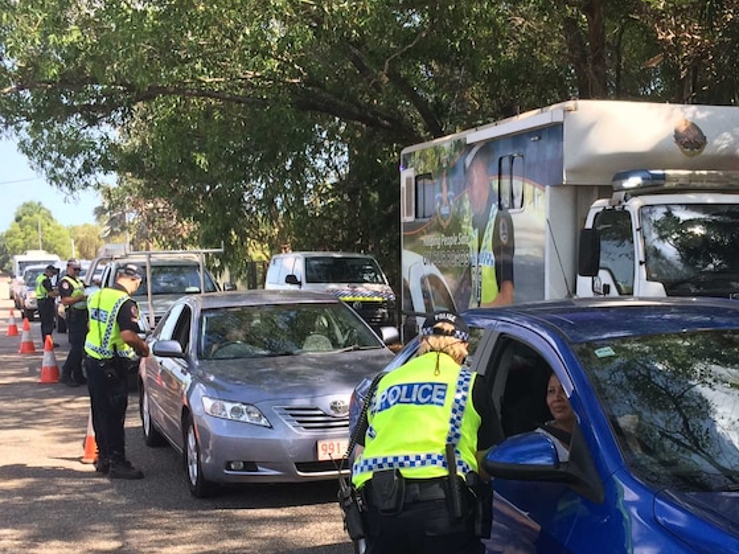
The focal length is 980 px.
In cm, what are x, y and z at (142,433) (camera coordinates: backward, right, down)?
(-1051, -238, 164)

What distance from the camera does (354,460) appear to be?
4059 millimetres

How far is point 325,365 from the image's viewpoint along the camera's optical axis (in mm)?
7745

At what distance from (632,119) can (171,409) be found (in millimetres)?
5144

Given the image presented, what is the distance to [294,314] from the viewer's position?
8.69m

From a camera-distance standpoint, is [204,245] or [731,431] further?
[204,245]

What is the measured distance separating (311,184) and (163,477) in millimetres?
12761

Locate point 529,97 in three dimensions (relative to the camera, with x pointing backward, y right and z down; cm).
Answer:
(-1874, 307, -345)

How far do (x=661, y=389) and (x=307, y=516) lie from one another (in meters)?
3.95

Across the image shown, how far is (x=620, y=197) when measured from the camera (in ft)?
29.8

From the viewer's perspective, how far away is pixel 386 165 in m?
20.5

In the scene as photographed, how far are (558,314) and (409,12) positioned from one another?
39.8 ft

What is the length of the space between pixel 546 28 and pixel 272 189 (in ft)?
20.0

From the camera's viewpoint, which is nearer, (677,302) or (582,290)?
(677,302)

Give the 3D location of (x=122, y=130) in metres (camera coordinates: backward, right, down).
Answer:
(-21.24, -5.20, -3.09)

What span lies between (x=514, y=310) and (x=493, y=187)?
688 cm

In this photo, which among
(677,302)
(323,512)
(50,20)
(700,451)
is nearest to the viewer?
(700,451)

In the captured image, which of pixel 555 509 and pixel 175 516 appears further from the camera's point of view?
pixel 175 516

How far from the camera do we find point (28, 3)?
15.5m

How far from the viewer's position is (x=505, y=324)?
13.2 ft

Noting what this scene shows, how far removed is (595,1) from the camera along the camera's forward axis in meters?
13.5

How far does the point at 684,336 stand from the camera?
143 inches

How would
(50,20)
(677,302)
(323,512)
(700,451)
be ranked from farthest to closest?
(50,20) > (323,512) > (677,302) > (700,451)
